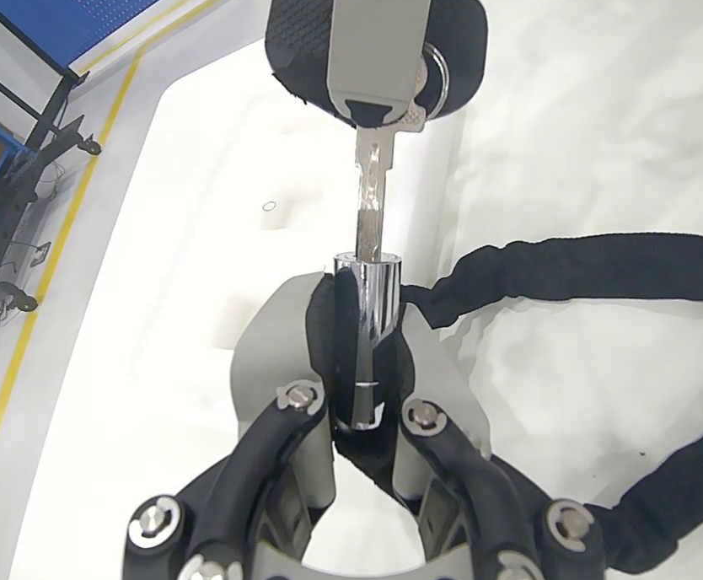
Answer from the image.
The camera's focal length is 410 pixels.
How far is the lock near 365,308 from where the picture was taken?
11.0 cm.
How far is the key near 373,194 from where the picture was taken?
11.1 cm.
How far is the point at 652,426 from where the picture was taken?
16.7 cm.
